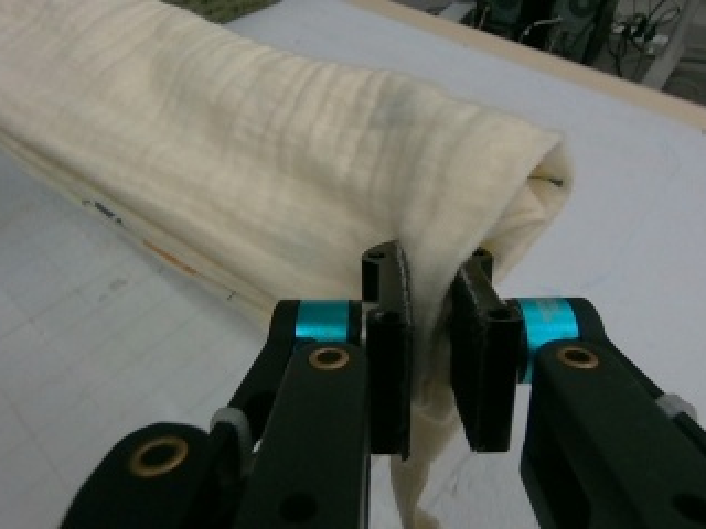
Straight-line distance, point x=400, y=283 to the cloth located at x=239, y=155: 0.071 metres.
The range from the camera to the cloth located at x=239, y=155 is 0.136 metres.
The range from the camera to point x=693, y=177 is 0.291 metres.
